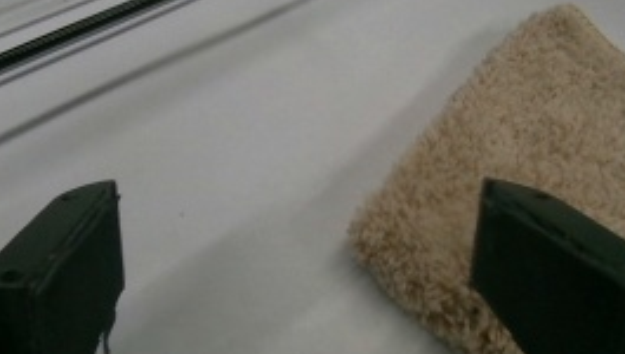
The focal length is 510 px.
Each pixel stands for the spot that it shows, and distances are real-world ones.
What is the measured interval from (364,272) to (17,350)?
99 millimetres

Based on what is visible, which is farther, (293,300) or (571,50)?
(571,50)

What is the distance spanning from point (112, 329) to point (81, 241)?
56 mm

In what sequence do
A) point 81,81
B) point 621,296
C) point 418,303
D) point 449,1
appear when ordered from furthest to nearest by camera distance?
point 449,1, point 81,81, point 418,303, point 621,296

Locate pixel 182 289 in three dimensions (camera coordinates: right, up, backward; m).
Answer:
(-0.034, -0.029, -0.130)

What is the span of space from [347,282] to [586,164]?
3.12 inches

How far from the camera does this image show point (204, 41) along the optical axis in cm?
17.5

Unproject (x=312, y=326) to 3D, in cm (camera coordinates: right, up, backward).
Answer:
(0.0, -3.9, -13.3)

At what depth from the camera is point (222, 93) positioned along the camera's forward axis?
165 millimetres

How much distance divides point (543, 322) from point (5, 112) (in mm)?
147

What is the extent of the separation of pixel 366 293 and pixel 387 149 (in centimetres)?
5.0

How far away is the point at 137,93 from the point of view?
0.518 ft

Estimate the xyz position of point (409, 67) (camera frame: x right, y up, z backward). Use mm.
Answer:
(34, 39, -190)

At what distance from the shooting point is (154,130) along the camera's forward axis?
0.152 meters

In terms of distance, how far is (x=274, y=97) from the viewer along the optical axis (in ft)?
0.554

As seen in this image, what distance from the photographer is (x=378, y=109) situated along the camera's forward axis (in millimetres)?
176

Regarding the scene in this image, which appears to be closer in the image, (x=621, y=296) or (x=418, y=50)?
(x=621, y=296)

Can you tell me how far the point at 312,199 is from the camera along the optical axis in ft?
0.501

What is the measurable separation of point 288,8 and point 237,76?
0.132 feet

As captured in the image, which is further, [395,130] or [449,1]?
[449,1]

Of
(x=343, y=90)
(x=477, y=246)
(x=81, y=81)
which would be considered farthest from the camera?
(x=343, y=90)

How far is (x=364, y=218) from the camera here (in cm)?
13.6

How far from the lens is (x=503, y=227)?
9.1 centimetres
